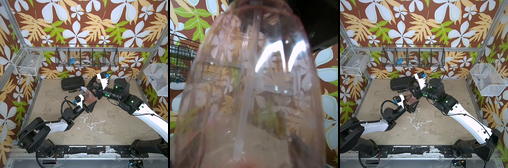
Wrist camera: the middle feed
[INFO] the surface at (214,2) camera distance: 0.552 m
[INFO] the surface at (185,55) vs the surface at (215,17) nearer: the surface at (185,55)
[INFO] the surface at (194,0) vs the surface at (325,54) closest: the surface at (194,0)
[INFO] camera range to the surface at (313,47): 0.099 m
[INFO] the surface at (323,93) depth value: 0.577 m
